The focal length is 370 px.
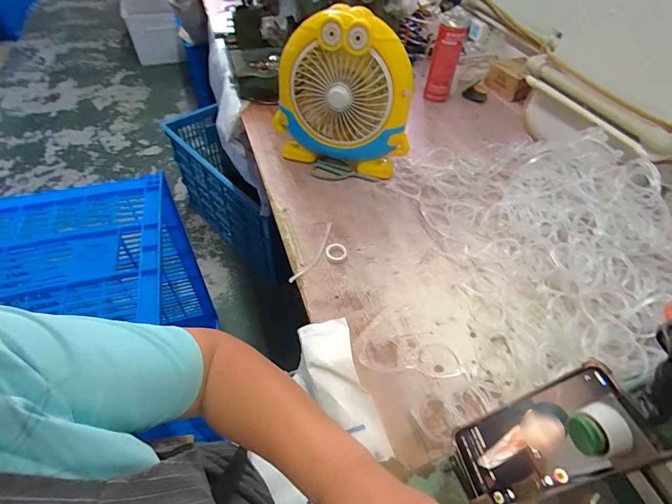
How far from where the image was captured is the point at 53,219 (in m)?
0.75

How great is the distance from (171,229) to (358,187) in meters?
0.53

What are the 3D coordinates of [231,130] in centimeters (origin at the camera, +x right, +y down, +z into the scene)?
(-26.4, -30.7, 92.9)

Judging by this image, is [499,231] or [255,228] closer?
[499,231]

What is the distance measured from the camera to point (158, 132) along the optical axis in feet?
6.53

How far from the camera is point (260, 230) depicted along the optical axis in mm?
1278

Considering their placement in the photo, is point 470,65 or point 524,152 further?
point 470,65

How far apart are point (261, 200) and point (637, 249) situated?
89.1 cm

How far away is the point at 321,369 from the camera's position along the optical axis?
0.48 m

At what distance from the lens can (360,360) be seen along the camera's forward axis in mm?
484

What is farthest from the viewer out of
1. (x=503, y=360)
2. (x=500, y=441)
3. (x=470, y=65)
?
(x=470, y=65)

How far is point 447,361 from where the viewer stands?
50.3 cm

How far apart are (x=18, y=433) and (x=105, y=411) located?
0.07 m

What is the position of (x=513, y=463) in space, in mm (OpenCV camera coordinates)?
(169, 200, 349)

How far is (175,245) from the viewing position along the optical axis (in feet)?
3.26

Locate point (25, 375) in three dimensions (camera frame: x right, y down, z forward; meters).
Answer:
(-0.169, 0.067, 0.200)

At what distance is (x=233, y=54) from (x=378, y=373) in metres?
0.93

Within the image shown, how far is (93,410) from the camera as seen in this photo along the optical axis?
24.6 centimetres

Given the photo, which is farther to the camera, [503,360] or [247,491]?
[503,360]

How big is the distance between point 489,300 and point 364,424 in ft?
0.88

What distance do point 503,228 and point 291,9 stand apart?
2.644 feet

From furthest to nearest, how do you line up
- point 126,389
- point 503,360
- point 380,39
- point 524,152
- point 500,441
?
point 524,152
point 380,39
point 503,360
point 500,441
point 126,389

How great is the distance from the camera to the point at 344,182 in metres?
0.74
